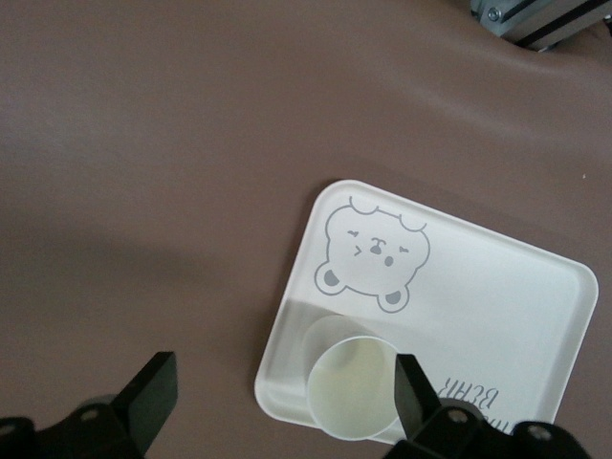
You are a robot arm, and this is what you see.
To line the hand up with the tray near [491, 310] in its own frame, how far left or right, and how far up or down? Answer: Right: 19.0cm and down: 3.1cm.
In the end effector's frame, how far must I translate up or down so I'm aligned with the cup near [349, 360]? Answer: Down: 6.8cm.
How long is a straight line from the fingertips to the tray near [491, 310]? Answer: 27.6cm.
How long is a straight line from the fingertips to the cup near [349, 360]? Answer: 18.5cm.
